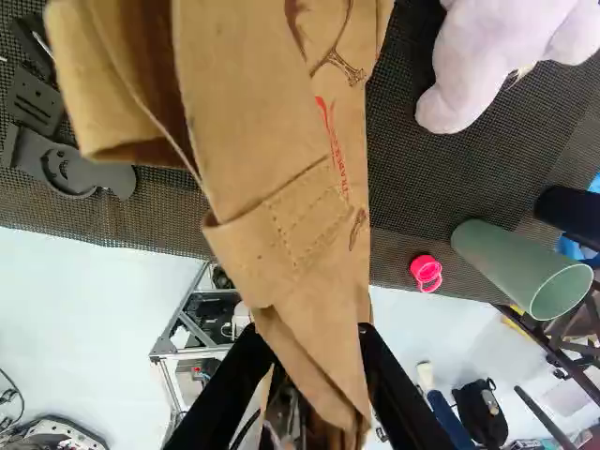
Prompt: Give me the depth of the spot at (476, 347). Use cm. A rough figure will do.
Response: 170

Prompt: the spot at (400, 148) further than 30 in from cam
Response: no

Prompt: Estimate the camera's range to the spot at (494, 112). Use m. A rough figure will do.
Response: 0.34

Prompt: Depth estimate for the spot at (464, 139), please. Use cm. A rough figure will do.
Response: 35

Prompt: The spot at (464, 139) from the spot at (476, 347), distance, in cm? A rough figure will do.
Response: 198

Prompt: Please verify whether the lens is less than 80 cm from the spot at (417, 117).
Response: yes

